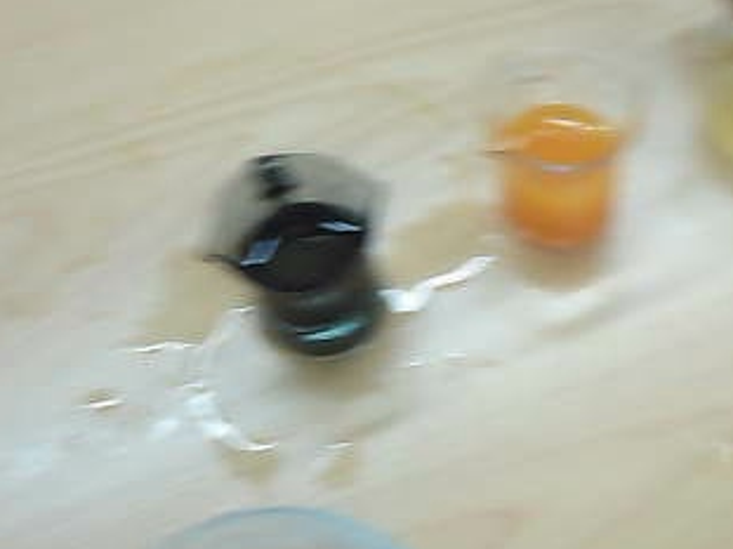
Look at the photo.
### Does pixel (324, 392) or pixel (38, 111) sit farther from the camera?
pixel (38, 111)

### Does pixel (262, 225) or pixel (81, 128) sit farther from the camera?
pixel (81, 128)

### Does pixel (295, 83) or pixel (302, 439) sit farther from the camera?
pixel (295, 83)

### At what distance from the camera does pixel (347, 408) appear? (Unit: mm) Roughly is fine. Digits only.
415

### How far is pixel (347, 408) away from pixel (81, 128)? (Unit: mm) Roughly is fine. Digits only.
187

